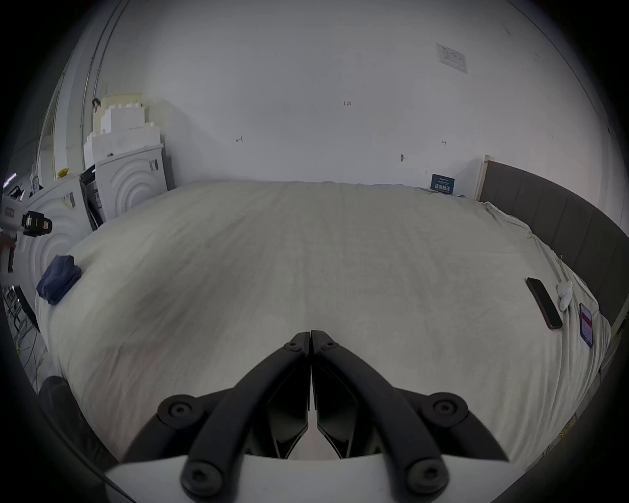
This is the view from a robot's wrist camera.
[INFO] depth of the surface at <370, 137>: 0.897 m
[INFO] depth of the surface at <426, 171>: 0.947 m
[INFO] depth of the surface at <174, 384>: 0.130 m
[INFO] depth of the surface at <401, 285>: 0.276 m
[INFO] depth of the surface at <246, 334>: 0.200 m
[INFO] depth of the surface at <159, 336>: 0.174 m
